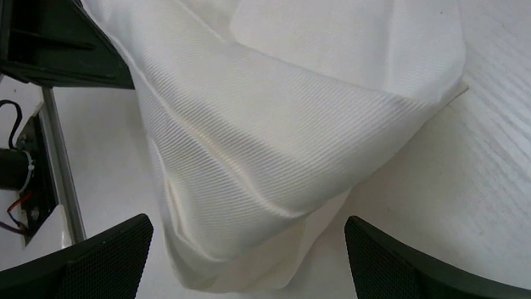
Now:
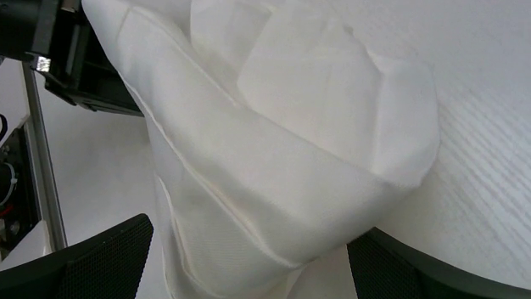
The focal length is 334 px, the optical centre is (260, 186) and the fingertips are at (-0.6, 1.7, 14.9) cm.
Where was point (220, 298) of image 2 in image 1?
[218, 262]
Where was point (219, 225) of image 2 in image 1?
[206, 175]
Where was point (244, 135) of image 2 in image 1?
[229, 71]
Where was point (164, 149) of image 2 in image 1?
[149, 99]
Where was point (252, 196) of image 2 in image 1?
[239, 137]
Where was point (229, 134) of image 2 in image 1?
[213, 72]
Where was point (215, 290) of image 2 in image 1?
[211, 253]
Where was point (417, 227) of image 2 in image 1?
[443, 186]
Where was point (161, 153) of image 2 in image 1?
[147, 106]
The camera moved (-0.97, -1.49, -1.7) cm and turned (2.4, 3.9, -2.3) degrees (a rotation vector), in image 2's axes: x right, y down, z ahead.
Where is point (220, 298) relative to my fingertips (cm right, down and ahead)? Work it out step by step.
Match in image 1: (218, 262)
Lens distortion: small
With the camera's turn undone = (218, 262) rotated by (-2.4, -3.9, 2.3) degrees = (191, 276)
Parallax in x = 191 - 220 = -29 px
Pixels from centre = 191 - 260 = -69 px
Depth = (focal length × move right - pixels from centre × move ahead) / parallax = (334 × (-0.97) - (-69) × (-1.7)) / (-29) = (-323.98 - 117.3) / (-29) = -441.28 / (-29) = 15.2 cm
Right of the camera = (x - centre x) × depth / focal length = (220 - 260) × 15.2 / 334 = -1.8 cm
Down from the camera = (y - centre y) × depth / focal length = (298 - 186) × 15.2 / 334 = 5.1 cm
Offset = (right, down, depth) - fingertips = (-1.8, 5.1, 15.2) - (-0.6, 1.7, 14.9) = (-1.2, 3.4, 0.3) cm
Would closing now pinch that exact spot? no
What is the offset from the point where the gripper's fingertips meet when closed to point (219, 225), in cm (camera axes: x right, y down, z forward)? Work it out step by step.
Match in image 1: (206, 175)
Lens distortion: small
With the camera's turn undone = (206, 175) rotated by (-2.4, -3.9, 2.3) degrees = (183, 186)
Parallax in y = 186 - 225 = -39 px
Pixels from centre = 186 - 186 = 0 px
Depth = (focal length × move down - pixels from centre × move ahead) / parallax = (334 × (-1.49) - 0 × (-1.7)) / (-39) = (-497.66 - 0) / (-39) = -497.66 / (-39) = 12.8 cm
Right of the camera = (x - centre x) × depth / focal length = (219 - 260) × 12.8 / 334 = -1.6 cm
Down from the camera = (y - centre y) × depth / focal length = (225 - 186) × 12.8 / 334 = 1.5 cm
Offset = (right, down, depth) - fingertips = (-1.6, 1.5, 12.8) - (-0.6, 1.7, 14.9) = (-1.0, -0.2, -2.1) cm
Would closing now pinch that exact spot? maybe
